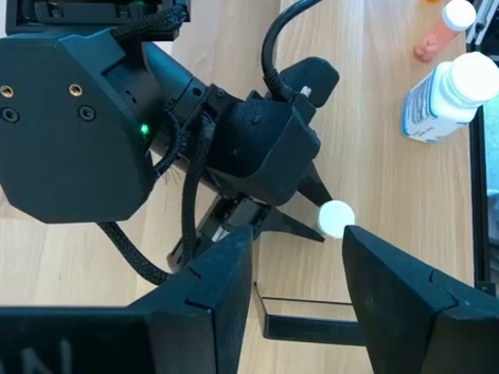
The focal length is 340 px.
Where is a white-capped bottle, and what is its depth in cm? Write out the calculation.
Location: (443, 102)
Edges: (428, 76), (469, 121)
Size in the image = √((469 − 428)² + (121 − 76)²) = 61 px
Actual size ≈ 5.1 cm
Depth = focal length × actual size ÷ size in the image = 340 × 5.1 ÷ 61 = 28.4 cm
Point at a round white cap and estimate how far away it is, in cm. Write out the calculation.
Location: (337, 214)
Edges: (322, 232), (347, 204)
Size in the image = √((347 − 322)² + (232 − 204)²) = 38 px
Actual size ≈ 2.8 cm
Depth = focal length × actual size ÷ size in the image = 340 × 2.8 ÷ 38 = 25.1 cm
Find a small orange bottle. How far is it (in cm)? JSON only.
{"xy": [459, 14], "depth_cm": 29.3}
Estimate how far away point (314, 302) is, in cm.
31.7
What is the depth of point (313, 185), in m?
0.27
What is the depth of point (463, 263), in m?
0.32
